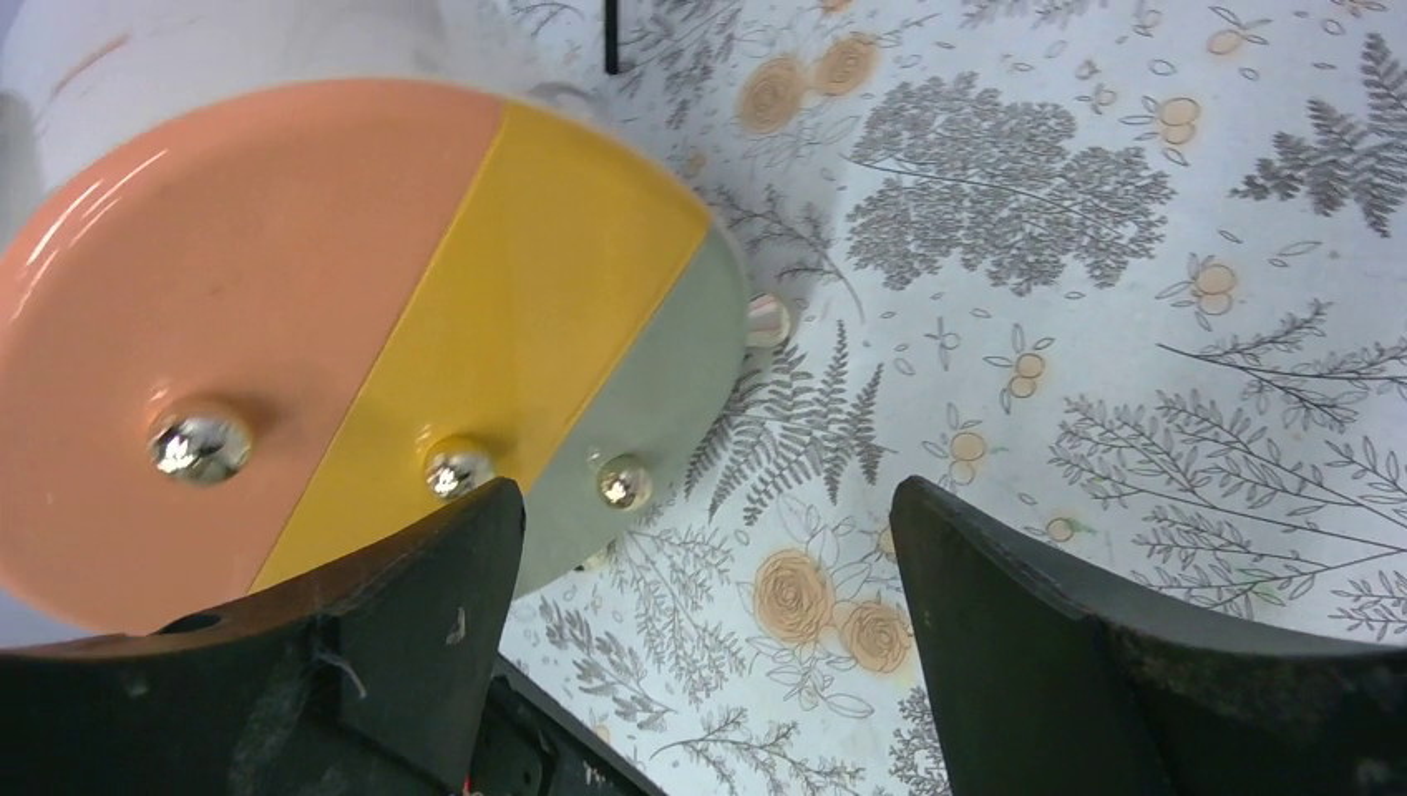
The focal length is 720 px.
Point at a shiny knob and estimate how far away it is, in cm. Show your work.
Location: (203, 440)
Endpoints: (200, 407), (200, 485)
Apparent span = 485 − 407 = 78 px
Real span ≈ 2.0 cm
Depth = focal length × real span ÷ apparent span = 720 × 2.0 ÷ 78 = 18.5 cm
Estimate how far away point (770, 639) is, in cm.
31.1
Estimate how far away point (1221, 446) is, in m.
0.22
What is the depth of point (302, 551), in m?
0.23
